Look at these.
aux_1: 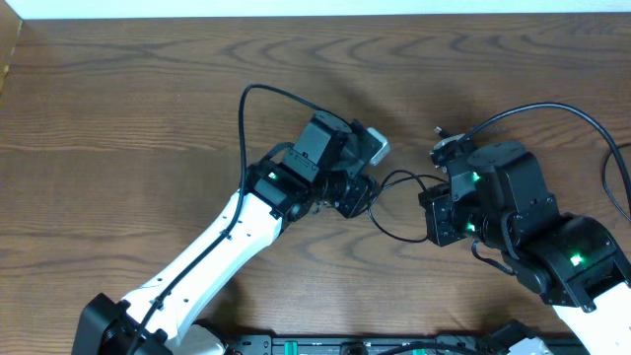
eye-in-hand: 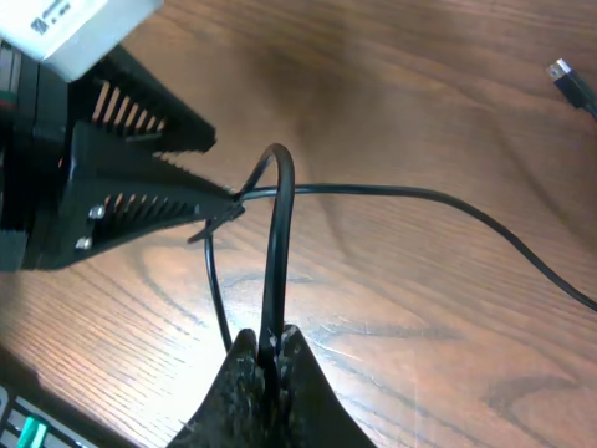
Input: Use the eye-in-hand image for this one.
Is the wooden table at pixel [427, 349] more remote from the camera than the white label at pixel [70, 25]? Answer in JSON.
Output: {"estimate": true}
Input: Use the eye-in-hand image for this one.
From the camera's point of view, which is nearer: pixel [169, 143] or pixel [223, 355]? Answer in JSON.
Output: {"estimate": "pixel [169, 143]"}
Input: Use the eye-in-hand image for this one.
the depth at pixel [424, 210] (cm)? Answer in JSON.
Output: {"estimate_cm": 33.9}
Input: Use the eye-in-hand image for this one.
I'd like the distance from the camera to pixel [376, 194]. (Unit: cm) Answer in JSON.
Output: {"estimate_cm": 34.7}
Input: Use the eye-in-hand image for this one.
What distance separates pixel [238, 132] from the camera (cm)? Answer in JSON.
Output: {"estimate_cm": 37.7}
